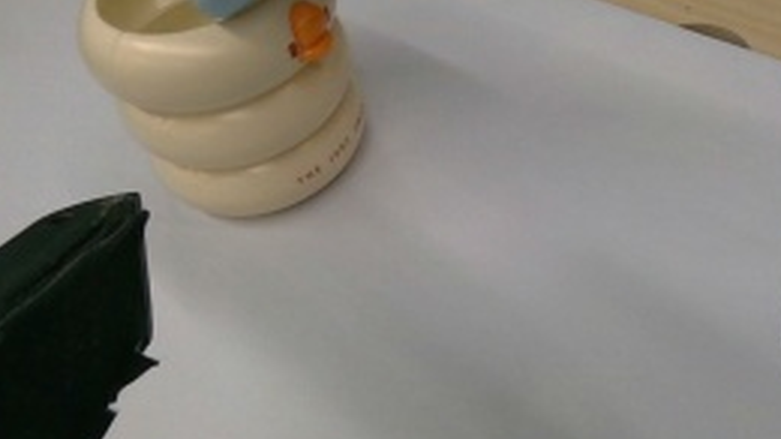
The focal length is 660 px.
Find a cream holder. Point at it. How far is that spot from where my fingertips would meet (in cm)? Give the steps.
Where the fingertips would meet: at (453, 203), depth ≈ 11.2 cm
Cream holder: at (232, 88), depth ≈ 23.8 cm
Ahead = object depth - fingertip depth = 23.8 - 11.2 = 12.6 cm
Right of the fingertips ≈ -7.0 cm
Down from the fingertips ≈ -3.4 cm
Total distance = sqrt(ahead^2 + right^2 + down^2) = sqrt(12.6^2 + (-7.0)^2 + (-3.4)^2) = 14.8 cm
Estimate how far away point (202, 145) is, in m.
0.255
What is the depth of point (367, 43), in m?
0.369
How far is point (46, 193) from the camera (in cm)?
32.8
